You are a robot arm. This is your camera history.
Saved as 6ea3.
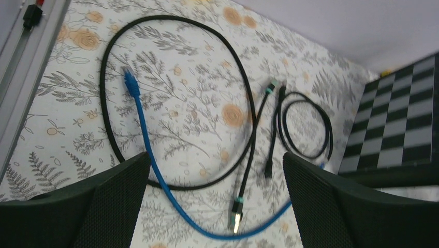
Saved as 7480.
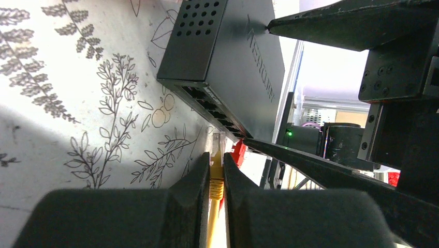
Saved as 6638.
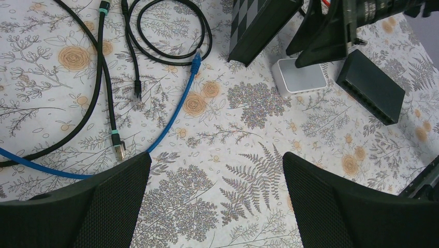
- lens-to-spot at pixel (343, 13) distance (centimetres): 31
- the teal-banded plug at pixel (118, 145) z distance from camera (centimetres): 29
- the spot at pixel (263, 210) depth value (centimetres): 35
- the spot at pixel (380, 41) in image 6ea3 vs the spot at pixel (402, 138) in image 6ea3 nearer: spot at pixel (402, 138) in image 6ea3
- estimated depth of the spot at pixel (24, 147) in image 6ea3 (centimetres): 22
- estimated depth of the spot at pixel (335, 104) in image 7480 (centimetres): 75
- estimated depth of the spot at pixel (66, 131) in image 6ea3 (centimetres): 24
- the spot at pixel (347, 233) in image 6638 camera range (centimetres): 7
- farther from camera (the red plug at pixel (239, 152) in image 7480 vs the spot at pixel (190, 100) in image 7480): red plug at pixel (239, 152) in image 7480
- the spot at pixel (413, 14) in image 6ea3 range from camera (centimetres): 44
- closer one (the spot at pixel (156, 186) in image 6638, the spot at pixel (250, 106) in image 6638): spot at pixel (156, 186) in image 6638
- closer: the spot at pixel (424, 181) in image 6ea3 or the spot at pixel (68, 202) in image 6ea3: spot at pixel (68, 202) in image 6ea3
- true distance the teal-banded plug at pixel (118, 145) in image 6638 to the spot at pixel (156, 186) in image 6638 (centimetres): 8
